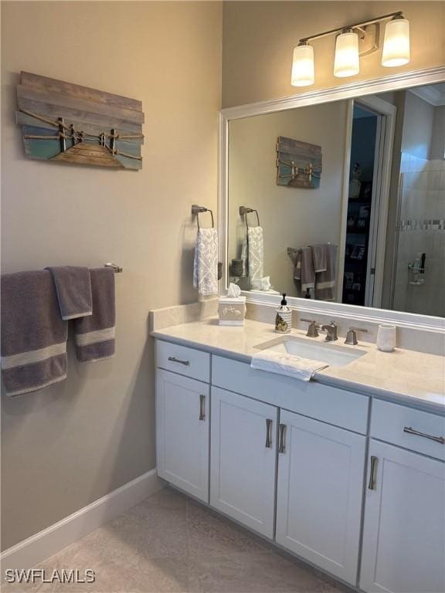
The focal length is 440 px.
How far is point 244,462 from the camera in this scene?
1868 millimetres

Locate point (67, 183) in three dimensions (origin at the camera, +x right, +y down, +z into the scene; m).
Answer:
(-0.62, -0.45, 1.75)

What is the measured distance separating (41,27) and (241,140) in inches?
43.0

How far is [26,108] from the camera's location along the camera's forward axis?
1571 millimetres

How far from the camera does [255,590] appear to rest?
1722 millimetres

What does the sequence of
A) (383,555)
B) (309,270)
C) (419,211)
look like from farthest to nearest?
1. (309,270)
2. (419,211)
3. (383,555)

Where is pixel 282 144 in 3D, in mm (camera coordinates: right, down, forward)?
(304, -775, 2215)

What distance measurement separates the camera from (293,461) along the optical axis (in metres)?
1.70

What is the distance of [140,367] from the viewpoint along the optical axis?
215 cm

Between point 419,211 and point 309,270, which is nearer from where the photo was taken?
point 419,211

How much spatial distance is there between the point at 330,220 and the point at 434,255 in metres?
0.52

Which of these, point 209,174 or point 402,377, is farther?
point 209,174

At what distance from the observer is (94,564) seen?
1838 millimetres

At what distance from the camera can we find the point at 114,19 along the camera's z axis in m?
1.83

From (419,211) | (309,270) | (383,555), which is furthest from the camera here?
(309,270)

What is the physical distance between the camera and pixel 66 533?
1918 mm

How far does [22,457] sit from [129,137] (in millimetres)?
1410

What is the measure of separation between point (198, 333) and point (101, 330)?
1.58ft

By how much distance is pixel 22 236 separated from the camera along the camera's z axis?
5.32 feet

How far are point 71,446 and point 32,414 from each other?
0.26 m

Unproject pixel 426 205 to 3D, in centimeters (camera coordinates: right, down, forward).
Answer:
(83, -37, 177)

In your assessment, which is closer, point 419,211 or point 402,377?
point 402,377

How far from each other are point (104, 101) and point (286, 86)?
886 millimetres
